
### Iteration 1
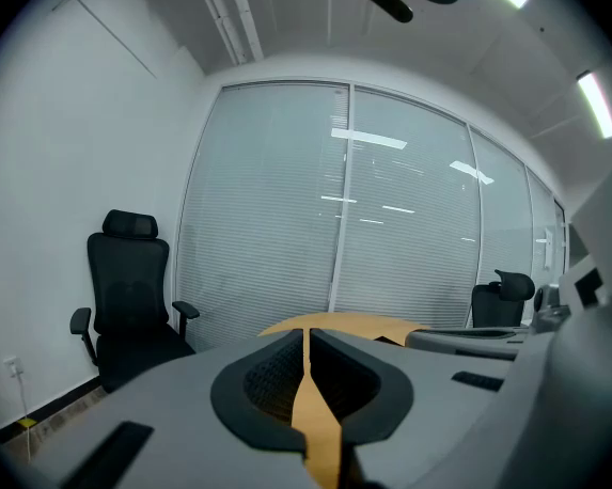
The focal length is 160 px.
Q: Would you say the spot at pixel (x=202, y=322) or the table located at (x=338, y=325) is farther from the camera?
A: spot at pixel (x=202, y=322)
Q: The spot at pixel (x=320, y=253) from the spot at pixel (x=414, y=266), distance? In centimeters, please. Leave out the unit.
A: 58.9

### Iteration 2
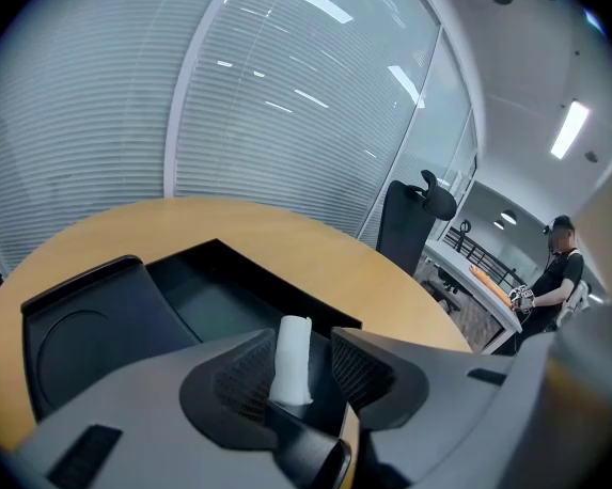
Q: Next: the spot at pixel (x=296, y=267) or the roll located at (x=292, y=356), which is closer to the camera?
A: roll located at (x=292, y=356)
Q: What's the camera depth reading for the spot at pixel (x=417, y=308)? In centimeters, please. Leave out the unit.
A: 32.9
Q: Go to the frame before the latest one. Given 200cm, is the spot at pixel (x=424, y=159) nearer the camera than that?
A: Yes.
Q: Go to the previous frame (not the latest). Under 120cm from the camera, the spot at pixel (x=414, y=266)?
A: Yes.
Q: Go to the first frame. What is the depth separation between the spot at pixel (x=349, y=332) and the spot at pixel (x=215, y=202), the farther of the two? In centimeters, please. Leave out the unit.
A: 33.6
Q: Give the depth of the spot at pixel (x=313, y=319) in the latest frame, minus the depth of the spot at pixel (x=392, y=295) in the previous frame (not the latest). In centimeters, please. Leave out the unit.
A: -67.3
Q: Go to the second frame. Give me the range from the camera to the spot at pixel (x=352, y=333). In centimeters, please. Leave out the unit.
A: 8.5
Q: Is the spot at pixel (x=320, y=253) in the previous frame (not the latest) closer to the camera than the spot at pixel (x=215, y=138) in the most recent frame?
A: No.
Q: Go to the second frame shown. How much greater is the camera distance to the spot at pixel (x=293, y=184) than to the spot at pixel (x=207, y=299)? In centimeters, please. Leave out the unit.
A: 48.0
